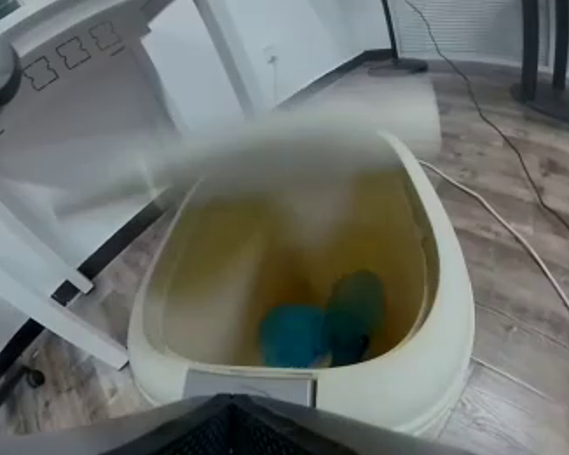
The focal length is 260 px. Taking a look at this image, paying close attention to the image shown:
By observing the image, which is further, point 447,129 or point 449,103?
point 449,103

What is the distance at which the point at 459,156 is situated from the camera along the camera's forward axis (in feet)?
2.73

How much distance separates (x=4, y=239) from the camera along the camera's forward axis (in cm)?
65.1

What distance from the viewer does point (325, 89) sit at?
5.685 feet

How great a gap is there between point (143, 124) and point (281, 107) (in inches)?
32.86

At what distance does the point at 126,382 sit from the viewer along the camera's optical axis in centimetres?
53.8

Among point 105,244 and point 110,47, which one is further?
point 105,244

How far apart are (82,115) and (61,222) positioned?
0.42m

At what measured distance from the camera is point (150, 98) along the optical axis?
96.9 centimetres

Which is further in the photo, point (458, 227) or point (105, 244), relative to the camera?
point (105, 244)

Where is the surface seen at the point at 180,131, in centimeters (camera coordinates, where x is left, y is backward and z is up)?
(42.3, -104.2, 41.6)

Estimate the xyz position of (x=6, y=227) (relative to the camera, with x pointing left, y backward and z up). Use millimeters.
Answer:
(1006, -651, 43)

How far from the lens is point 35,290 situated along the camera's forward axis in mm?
400

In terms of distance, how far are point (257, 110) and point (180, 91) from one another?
592 mm

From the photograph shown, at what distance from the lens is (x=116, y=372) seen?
0.57m

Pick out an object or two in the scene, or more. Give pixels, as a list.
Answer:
- trash bin [454,340]

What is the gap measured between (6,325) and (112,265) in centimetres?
55.0

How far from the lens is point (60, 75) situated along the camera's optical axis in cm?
48.0
